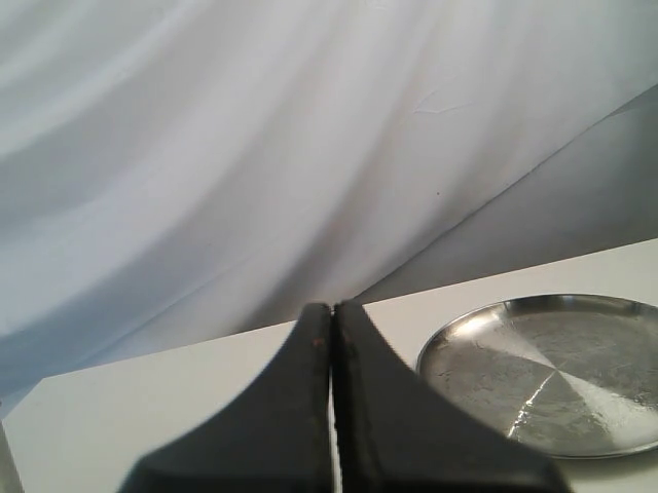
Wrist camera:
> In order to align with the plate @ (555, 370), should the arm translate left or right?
Right
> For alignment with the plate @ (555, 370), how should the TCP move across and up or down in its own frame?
Right: 6.1 in and down: 5.8 in
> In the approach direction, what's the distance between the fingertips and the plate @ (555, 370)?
7.6 in
